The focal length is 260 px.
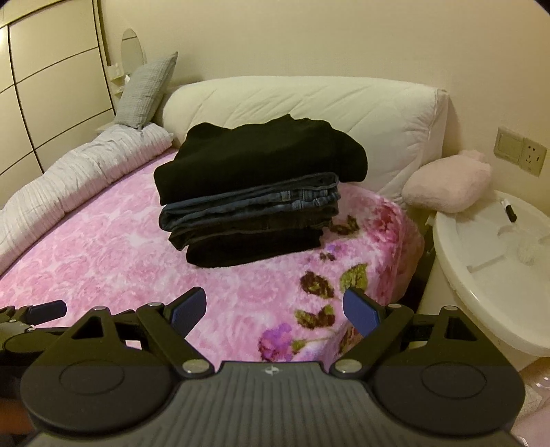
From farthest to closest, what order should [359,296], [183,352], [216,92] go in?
[216,92] > [359,296] > [183,352]

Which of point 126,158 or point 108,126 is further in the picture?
point 108,126

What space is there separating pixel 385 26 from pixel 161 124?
99.5 cm

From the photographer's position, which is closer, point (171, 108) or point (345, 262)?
point (345, 262)

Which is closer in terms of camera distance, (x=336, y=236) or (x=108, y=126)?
(x=336, y=236)

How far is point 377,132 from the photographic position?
20.98 inches

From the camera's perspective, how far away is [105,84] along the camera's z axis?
155.0cm

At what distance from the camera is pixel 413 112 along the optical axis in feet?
1.572

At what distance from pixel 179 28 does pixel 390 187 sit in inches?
48.55

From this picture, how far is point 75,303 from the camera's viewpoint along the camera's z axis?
0.441 meters

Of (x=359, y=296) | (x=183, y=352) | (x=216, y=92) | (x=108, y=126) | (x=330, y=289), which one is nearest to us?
(x=183, y=352)

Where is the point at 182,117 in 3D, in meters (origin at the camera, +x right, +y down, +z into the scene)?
(-0.383, -0.479, 0.938)

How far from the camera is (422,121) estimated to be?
483mm

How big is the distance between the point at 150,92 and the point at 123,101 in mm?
221

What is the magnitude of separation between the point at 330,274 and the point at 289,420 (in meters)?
0.381

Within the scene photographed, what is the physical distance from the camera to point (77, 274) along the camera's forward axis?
0.513 metres

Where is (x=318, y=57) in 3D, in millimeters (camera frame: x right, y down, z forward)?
(140, -564, 676)

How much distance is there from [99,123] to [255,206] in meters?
2.090

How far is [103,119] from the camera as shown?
5.449ft

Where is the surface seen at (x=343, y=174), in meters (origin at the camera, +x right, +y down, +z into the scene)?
(0.111, -0.095, 0.397)

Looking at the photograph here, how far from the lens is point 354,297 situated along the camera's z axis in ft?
0.378

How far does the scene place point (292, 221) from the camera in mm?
439

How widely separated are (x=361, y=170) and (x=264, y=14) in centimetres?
75.3
